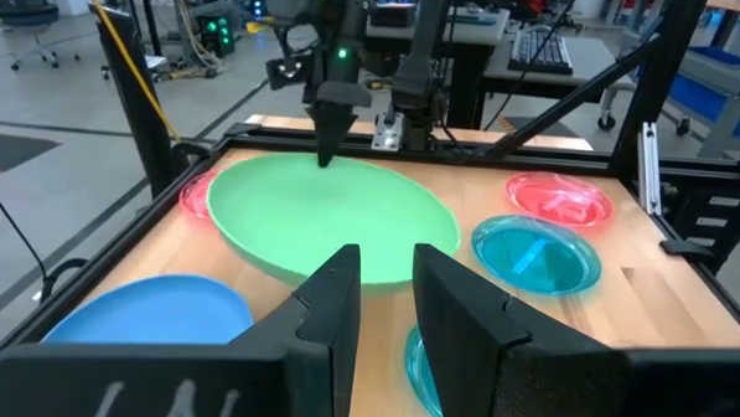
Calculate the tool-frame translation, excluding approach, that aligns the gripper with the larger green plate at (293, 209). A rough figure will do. It's 0.08 meters to the left and 0.11 meters down.
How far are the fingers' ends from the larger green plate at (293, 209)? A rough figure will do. Close to 0.35 meters.
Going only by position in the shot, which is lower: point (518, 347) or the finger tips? In the shot, point (518, 347) appears lower than the finger tips.
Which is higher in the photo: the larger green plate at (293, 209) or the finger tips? In the photo, the larger green plate at (293, 209) appears higher than the finger tips.
